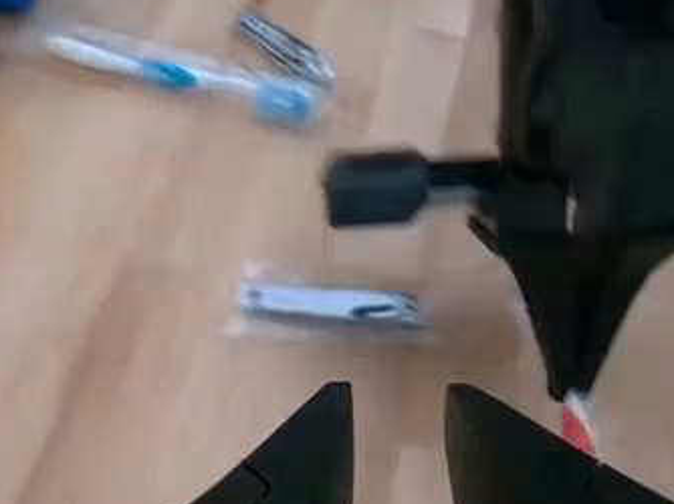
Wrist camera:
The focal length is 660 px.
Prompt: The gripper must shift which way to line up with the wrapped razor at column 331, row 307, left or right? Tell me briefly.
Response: Left!

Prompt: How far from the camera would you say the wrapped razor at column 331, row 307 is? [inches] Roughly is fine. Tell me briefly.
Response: Around 11 inches.

